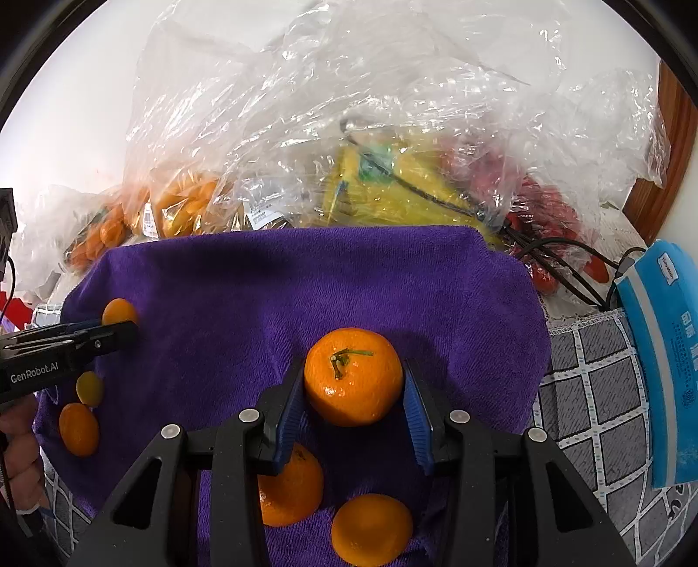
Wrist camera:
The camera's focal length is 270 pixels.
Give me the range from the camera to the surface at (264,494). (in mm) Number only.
74
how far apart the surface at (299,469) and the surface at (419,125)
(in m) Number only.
0.183
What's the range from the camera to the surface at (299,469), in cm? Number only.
8.3
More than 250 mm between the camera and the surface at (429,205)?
No
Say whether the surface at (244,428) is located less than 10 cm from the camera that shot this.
Yes
